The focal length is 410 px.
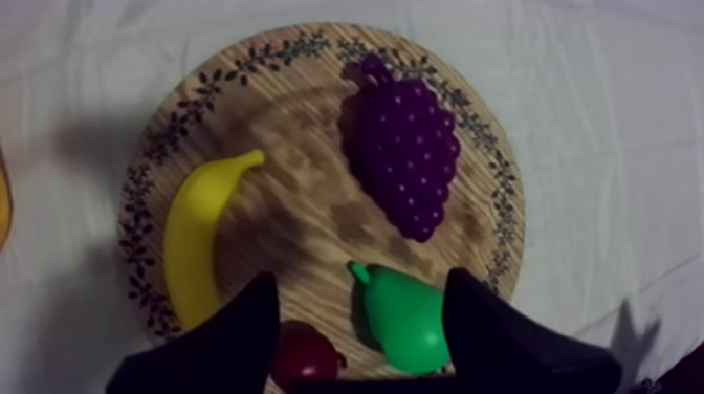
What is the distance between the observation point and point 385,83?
0.27 metres

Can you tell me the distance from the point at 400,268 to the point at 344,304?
5.3cm

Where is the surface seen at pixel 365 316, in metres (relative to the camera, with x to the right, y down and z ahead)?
(0.011, 0.092, 0.312)

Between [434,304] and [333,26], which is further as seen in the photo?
[333,26]

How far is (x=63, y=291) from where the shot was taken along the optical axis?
25.4cm

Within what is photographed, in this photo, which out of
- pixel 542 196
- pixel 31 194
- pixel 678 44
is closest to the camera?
pixel 31 194

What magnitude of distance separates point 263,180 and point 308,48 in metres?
0.10

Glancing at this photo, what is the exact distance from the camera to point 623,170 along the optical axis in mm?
386

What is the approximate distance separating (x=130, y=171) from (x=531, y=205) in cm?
33.8

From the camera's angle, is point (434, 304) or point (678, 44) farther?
point (678, 44)

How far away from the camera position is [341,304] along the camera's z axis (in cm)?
30.7

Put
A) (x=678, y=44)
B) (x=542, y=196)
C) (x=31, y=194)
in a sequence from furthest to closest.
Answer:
(x=678, y=44) → (x=542, y=196) → (x=31, y=194)

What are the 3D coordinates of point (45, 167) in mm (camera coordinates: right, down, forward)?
(-239, -26, 249)

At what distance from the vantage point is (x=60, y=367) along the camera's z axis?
25.1 cm

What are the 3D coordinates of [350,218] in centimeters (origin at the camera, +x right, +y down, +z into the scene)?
(-0.1, 1.4, 30.8)

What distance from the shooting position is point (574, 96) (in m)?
0.36

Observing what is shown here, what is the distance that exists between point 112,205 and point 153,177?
0.04m

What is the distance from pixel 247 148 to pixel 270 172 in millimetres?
25

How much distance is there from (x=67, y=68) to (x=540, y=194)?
426 mm

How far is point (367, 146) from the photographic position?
0.27 metres

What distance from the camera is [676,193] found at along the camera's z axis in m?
0.42

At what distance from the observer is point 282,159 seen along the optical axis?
0.965ft
